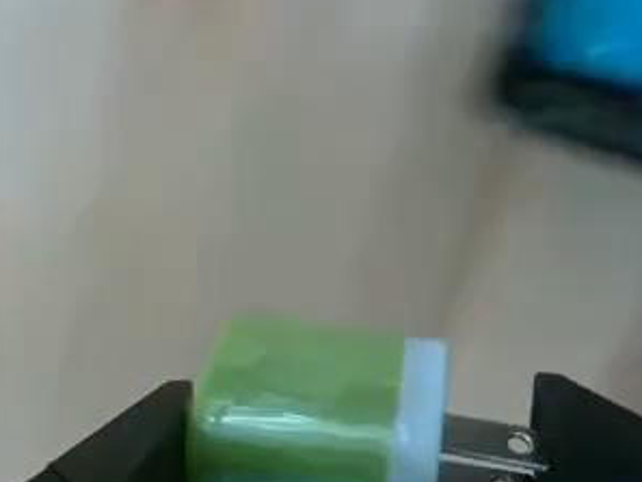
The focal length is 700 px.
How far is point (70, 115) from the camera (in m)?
0.201
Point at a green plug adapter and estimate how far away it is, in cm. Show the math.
Position in the image: (312, 448)
Opposite edges: (189, 421), (544, 470)
Apparent size = √((544 − 189)² + (470 − 421)²) = 358 px
True size ≈ 4.8 cm
Depth = focal length × true size ÷ apparent size = 700 × 4.8 ÷ 358 = 9.4 cm
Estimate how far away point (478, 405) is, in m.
0.221
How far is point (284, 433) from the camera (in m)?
0.090
